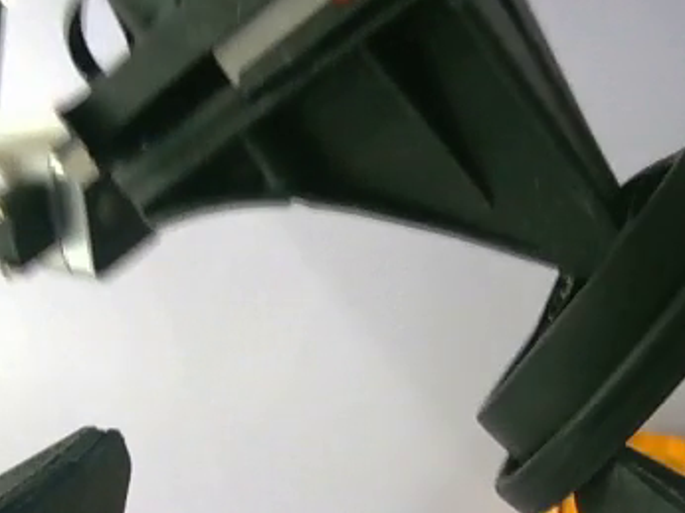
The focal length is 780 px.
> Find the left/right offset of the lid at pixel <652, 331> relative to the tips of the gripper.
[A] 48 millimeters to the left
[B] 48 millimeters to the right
[B] 48 millimeters to the right
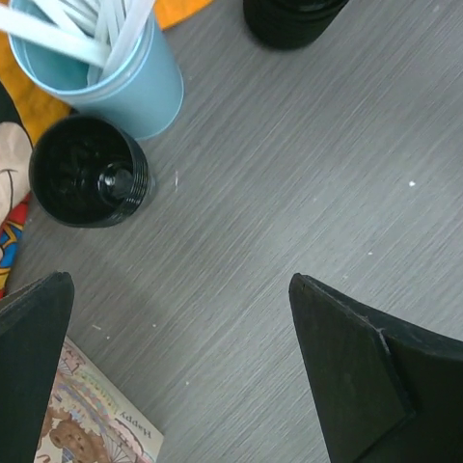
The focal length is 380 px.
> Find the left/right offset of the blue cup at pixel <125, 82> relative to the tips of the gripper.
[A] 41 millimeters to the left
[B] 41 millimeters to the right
[A] 41 millimeters to the left
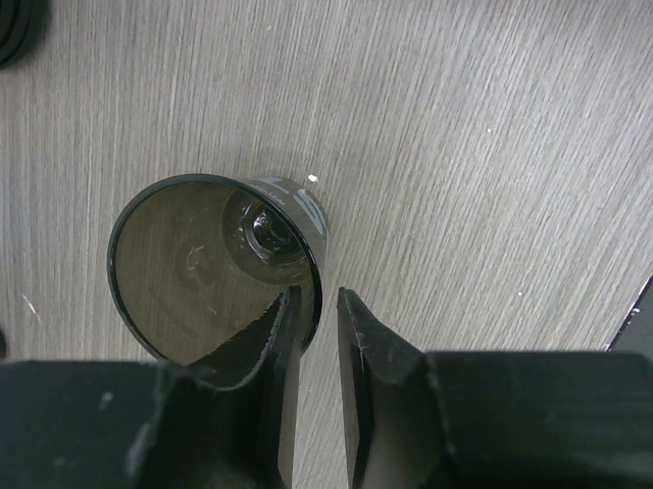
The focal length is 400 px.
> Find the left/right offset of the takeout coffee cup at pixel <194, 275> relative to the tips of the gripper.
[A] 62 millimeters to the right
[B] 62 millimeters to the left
[B] 62 millimeters to the left
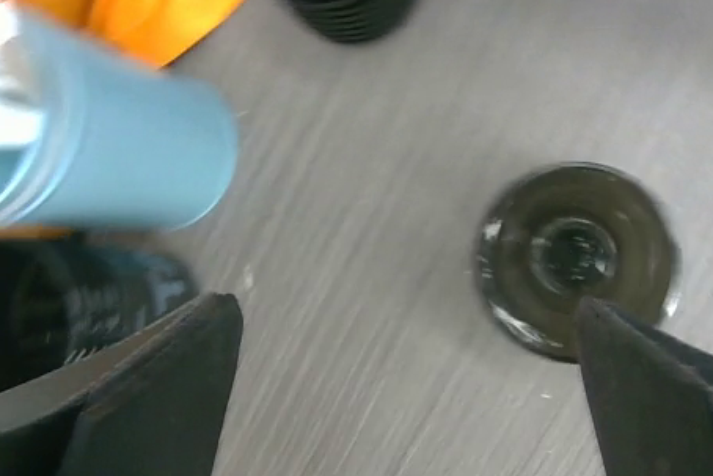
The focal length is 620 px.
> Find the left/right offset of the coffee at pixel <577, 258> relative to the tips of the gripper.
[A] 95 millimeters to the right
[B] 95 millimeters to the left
[A] 95 millimeters to the right
